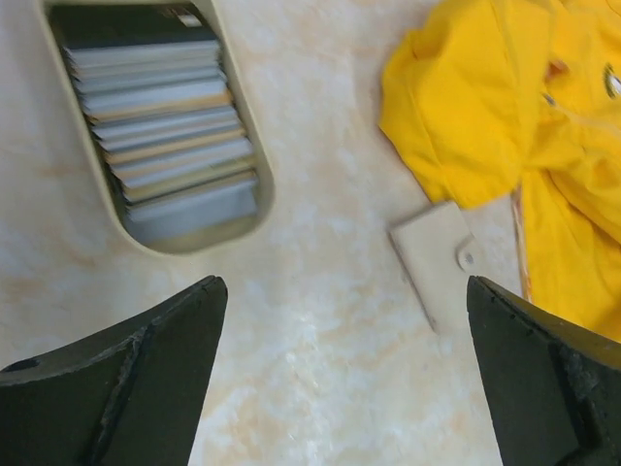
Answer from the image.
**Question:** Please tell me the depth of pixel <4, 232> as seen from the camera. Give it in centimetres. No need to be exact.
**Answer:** 25 cm

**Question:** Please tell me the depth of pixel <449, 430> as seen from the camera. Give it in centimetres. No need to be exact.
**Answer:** 36 cm

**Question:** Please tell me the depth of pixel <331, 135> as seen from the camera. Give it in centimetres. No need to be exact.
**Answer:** 35 cm

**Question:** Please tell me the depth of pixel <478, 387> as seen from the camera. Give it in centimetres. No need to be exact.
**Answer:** 38 cm

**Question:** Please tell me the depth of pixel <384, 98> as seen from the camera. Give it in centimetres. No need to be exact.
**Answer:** 37 cm

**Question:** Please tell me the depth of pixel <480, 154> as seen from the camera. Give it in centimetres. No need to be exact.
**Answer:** 37 cm

